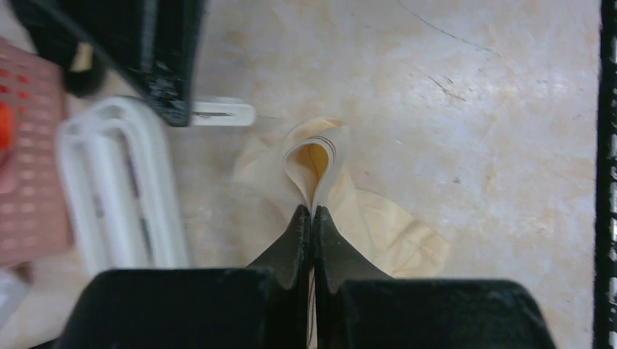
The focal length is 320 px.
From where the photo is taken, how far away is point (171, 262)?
176mm

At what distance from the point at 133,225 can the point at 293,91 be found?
15.5 centimetres

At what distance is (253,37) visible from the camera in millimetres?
275

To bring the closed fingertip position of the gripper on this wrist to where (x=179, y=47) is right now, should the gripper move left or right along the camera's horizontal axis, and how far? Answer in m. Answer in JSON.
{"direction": "left", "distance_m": 0.070}

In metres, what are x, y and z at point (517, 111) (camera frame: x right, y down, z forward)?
(0.144, -0.044, 0.220)

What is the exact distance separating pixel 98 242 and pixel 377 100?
0.24 meters

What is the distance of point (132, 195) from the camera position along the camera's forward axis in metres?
0.21

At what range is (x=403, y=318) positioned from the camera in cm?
3.2

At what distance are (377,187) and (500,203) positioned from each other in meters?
0.09

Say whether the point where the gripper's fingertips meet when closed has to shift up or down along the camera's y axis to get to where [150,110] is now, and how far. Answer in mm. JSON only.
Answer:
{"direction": "up", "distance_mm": 55}

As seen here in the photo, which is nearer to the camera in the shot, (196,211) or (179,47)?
(179,47)

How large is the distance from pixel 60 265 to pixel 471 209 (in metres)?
0.39

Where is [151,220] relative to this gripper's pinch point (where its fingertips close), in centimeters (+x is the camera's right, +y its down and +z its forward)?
(-9.0, 0.6, 2.5)

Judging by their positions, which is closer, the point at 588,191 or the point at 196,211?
the point at 588,191

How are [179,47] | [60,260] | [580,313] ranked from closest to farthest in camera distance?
1. [179,47]
2. [580,313]
3. [60,260]

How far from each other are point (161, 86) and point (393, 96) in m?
0.16

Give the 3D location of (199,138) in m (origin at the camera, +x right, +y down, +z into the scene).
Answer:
(-0.103, -0.033, 0.283)

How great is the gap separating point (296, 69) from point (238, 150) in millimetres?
85

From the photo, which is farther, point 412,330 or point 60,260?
point 60,260

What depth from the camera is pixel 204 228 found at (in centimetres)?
27.6

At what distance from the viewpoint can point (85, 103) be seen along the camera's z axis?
12.54 inches

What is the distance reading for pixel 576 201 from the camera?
20.8cm

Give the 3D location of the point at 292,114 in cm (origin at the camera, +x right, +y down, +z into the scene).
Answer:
(-1.7, -5.0, 26.1)

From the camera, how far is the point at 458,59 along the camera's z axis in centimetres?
23.2

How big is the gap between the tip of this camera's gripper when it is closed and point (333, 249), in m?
0.06

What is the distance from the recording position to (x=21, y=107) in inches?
10.88

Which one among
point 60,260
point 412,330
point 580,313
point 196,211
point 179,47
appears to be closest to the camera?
point 412,330
